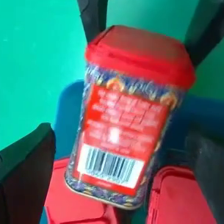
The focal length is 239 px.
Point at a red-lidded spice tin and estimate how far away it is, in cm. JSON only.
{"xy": [128, 117], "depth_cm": 10.1}
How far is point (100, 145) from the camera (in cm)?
10.9
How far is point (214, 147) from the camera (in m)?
0.08
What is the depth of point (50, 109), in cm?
25.1
